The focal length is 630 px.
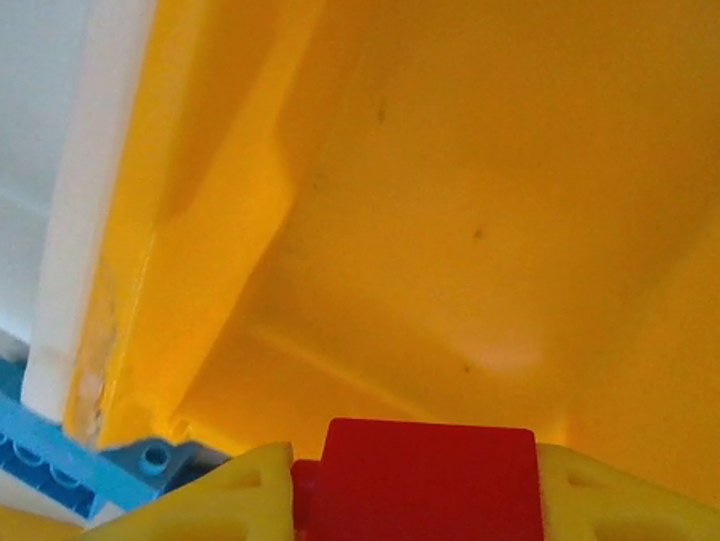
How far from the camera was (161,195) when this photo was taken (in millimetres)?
105

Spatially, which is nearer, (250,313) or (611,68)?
(611,68)

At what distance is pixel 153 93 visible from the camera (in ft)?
0.313

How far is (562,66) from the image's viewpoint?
14.5 centimetres

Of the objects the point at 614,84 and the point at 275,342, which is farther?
the point at 275,342

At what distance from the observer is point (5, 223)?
199mm

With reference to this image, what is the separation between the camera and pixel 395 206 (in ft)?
0.570

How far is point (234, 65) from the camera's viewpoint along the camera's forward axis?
104 mm

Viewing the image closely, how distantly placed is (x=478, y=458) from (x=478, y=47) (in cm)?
10.6

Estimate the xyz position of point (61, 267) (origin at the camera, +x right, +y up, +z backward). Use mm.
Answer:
(-54, 1, -118)

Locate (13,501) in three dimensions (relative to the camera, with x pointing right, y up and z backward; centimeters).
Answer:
(-15.8, -10.5, -30.3)

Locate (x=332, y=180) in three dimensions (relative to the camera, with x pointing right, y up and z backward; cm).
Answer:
(-0.7, 2.5, -17.6)

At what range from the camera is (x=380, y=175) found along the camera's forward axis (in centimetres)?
17.1

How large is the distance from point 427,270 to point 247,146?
71 millimetres

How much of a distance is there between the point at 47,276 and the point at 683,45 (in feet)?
0.464

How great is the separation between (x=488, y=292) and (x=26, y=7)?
15.6cm

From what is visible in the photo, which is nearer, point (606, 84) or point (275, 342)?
point (606, 84)

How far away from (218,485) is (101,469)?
0.526ft

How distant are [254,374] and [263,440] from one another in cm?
2.3

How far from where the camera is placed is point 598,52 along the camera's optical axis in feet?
0.464

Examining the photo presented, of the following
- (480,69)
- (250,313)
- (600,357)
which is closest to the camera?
(480,69)

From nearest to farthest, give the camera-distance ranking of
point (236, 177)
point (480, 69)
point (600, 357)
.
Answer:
1. point (236, 177)
2. point (480, 69)
3. point (600, 357)

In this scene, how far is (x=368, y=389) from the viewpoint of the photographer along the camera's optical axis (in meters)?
0.195
